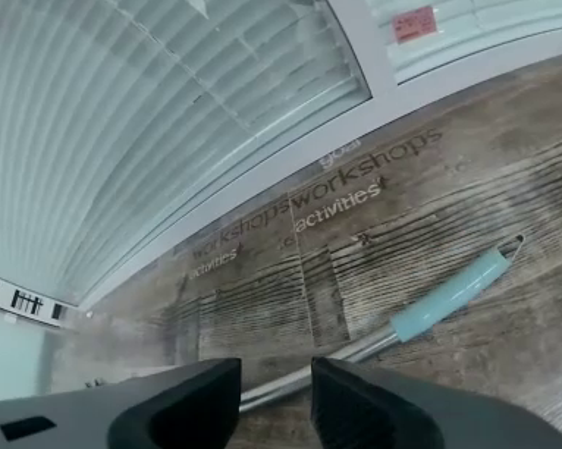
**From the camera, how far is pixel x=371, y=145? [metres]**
0.250

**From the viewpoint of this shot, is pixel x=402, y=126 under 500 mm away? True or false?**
true

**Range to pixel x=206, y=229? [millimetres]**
364

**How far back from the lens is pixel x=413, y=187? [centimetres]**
19.8

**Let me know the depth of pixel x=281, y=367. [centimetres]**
18.2

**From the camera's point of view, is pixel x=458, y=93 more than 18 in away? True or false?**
false

